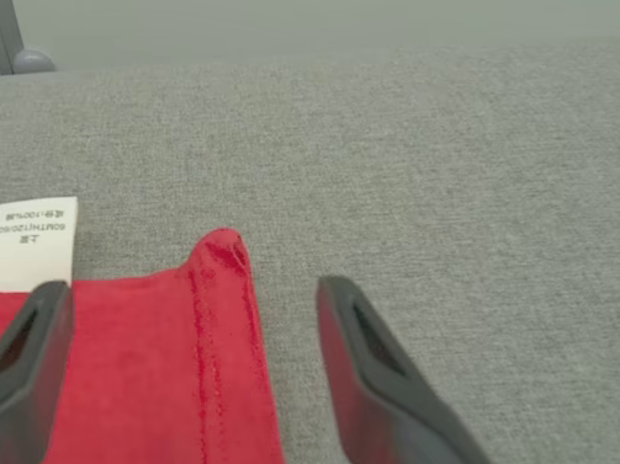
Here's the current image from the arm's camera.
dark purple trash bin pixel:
not in the image
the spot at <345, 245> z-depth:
8.2 in
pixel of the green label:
no green label in view
